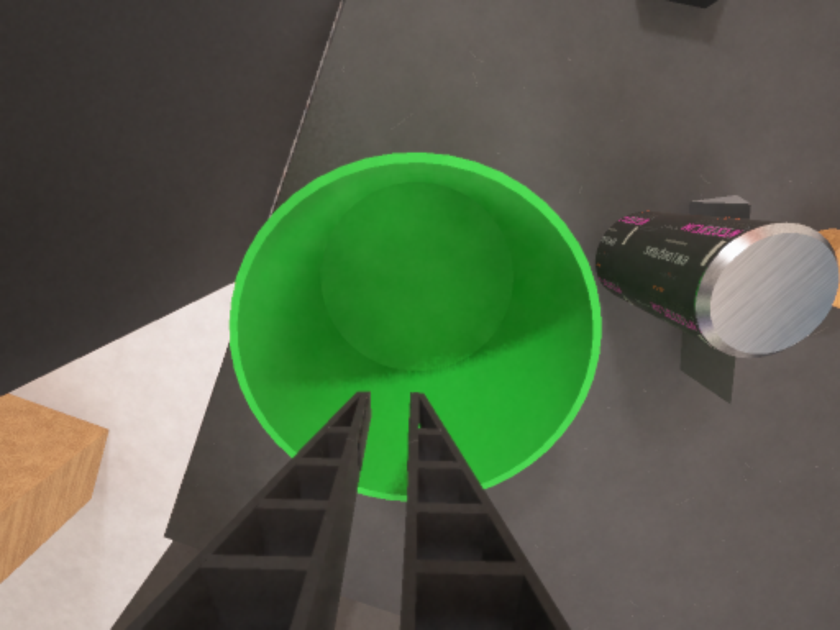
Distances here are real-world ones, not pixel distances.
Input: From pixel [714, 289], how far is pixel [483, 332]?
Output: 160 mm
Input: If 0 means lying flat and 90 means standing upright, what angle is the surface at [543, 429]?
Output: 89 deg
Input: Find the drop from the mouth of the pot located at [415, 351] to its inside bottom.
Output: 136 mm
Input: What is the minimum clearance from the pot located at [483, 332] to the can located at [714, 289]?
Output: 53 mm
